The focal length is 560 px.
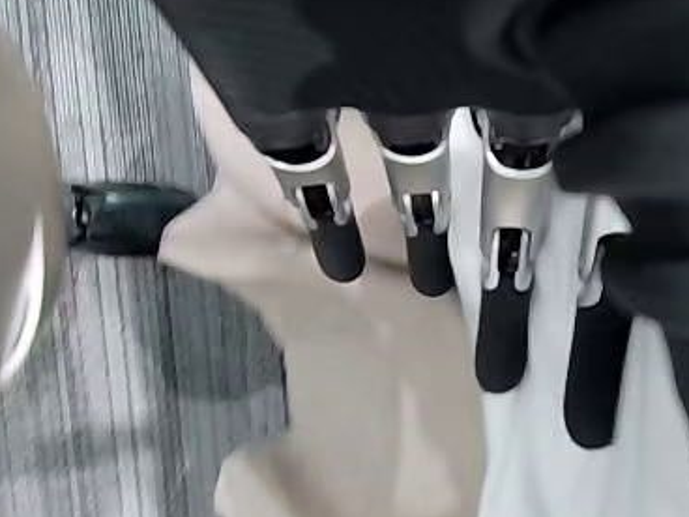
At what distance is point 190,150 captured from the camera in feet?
1.907

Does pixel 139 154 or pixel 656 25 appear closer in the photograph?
pixel 656 25

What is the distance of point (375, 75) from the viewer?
87 mm

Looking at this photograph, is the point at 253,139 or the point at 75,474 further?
the point at 75,474

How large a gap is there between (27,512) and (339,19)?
0.634 m

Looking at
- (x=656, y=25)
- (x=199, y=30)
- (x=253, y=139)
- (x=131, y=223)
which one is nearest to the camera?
(x=656, y=25)

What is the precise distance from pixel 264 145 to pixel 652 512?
11.4cm

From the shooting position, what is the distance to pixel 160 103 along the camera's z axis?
57.3cm

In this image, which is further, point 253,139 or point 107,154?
point 107,154

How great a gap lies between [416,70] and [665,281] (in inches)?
1.82

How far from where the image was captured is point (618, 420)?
121mm

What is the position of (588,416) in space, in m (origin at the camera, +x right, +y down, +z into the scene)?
(0.058, 0.037, 0.124)

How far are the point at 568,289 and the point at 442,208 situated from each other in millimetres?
41

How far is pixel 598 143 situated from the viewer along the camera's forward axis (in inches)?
2.41

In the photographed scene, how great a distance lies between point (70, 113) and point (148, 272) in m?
0.152

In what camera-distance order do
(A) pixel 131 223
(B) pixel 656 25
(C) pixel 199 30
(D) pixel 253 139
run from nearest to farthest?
(B) pixel 656 25 < (C) pixel 199 30 < (D) pixel 253 139 < (A) pixel 131 223

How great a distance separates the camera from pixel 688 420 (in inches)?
2.59

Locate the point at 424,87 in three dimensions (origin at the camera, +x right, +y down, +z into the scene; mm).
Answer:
(12, -26, 87)

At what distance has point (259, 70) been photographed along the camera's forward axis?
0.302 ft

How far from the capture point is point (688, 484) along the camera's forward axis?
0.339 ft

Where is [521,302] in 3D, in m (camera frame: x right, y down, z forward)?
(0.049, 0.012, 0.152)

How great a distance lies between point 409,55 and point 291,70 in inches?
0.76

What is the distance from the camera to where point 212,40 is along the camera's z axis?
0.088m
